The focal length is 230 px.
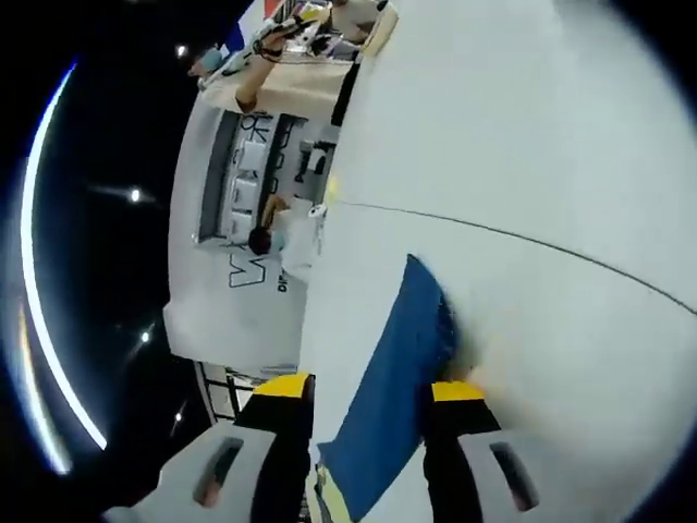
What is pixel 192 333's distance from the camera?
242.6cm

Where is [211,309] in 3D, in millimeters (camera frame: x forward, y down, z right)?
(2497, 474, -1953)

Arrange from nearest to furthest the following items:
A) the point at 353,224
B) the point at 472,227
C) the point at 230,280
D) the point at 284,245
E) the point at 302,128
the point at 472,227
the point at 353,224
the point at 284,245
the point at 302,128
the point at 230,280

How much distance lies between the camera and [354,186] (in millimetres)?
402

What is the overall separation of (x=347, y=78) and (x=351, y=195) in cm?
80.5

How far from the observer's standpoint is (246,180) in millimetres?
1780

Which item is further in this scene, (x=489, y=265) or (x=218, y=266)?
(x=218, y=266)

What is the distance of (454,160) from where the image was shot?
130 mm

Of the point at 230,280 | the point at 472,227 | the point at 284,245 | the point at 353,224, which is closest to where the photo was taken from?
the point at 472,227

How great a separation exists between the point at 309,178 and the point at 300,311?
163.9 centimetres

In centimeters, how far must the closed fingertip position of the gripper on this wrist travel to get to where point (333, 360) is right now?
28.5

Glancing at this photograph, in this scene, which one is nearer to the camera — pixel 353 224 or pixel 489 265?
pixel 489 265

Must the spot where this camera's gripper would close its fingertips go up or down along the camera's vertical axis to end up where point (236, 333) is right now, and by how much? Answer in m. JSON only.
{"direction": "down", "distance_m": 0.741}

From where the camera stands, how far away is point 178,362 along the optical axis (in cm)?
268.3

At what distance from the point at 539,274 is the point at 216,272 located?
3038mm

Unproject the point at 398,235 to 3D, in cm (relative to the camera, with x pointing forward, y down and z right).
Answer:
(20.3, -3.3, 3.1)

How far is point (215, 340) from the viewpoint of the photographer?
100.17 inches

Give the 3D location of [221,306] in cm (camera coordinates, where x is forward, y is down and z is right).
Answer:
(253.7, 42.7, -180.7)

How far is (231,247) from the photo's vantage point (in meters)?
2.440

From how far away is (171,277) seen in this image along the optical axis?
224.4 cm

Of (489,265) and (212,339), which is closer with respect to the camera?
(489,265)

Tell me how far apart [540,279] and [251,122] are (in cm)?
300.6

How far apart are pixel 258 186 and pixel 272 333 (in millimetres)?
1863

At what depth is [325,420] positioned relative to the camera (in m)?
0.409

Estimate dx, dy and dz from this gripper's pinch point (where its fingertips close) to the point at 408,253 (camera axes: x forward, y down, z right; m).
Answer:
(0.051, -0.071, 0.025)

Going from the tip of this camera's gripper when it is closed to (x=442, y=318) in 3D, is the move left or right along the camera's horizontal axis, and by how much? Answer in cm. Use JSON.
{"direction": "right", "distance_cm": 3.4}

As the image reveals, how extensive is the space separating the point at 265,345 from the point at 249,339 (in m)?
0.224
